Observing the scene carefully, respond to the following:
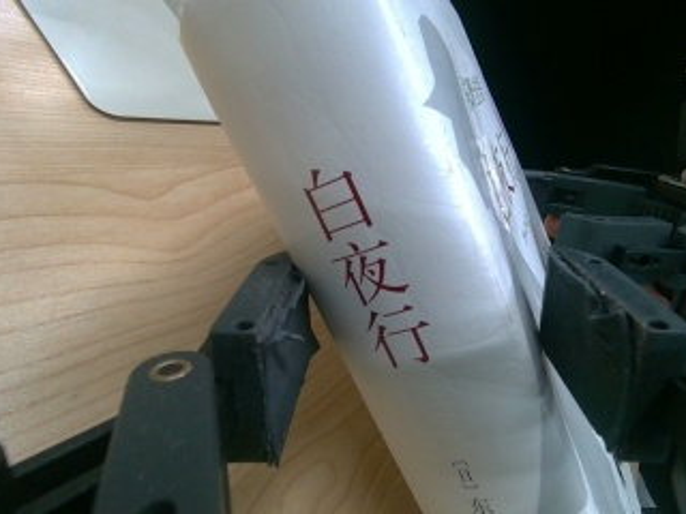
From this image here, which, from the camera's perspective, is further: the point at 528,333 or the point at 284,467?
the point at 284,467

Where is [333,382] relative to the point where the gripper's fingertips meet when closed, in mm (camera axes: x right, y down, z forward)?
(-22, 41, 66)

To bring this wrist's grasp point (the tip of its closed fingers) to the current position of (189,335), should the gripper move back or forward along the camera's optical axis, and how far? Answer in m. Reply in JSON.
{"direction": "forward", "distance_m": 0.044}

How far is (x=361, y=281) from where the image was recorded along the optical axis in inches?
3.33

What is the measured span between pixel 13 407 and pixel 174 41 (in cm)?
20.6

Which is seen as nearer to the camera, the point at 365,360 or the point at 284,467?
the point at 365,360

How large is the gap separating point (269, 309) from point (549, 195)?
184mm

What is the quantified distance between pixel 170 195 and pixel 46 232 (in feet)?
0.161

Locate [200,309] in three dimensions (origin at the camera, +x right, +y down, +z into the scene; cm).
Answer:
(-4.9, 1.8, 16.4)

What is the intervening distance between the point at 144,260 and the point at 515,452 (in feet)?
0.431

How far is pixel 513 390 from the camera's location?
0.085 metres

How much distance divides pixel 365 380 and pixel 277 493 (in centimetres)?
7.0

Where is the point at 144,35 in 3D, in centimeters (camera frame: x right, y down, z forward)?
(-10.1, -11.4, 24.4)

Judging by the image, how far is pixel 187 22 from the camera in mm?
78

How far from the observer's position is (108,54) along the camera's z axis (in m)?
0.216

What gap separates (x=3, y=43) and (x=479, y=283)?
20.5 centimetres

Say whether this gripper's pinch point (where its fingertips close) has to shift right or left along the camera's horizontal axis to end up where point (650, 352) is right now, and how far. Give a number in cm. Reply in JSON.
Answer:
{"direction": "right", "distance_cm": 2.5}

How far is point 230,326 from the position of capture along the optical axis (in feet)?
0.241

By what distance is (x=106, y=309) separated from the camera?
0.473 feet

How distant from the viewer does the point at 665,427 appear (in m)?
0.066

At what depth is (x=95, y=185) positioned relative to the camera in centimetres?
17.0

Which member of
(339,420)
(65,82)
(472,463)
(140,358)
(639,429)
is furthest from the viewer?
(65,82)

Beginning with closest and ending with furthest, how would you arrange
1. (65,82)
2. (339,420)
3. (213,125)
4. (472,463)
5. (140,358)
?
(472,463) → (140,358) → (339,420) → (65,82) → (213,125)

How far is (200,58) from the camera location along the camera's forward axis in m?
0.080

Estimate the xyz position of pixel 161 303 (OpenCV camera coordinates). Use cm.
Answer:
(-5.9, 1.5, 15.7)

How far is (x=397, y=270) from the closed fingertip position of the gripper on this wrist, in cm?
3.1

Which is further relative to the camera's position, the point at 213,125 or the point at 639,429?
the point at 213,125
